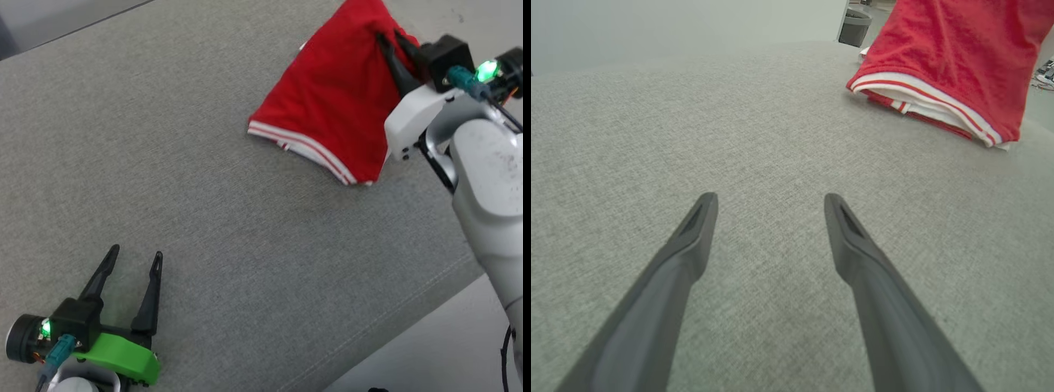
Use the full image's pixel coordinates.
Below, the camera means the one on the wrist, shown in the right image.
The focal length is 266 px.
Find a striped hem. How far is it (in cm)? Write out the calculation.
Location: (926, 98)
Edges: (863, 75), (999, 133)
Apparent size = √((999 − 863)² + (133 − 75)²) = 148 px
Physical size ≈ 14.0 cm
Distance = focal length × physical size ÷ apparent size = 266 × 14.0 ÷ 148 = 25.2 cm
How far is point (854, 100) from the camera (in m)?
0.27
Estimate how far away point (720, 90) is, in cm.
23.3
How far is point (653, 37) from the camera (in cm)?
56.2
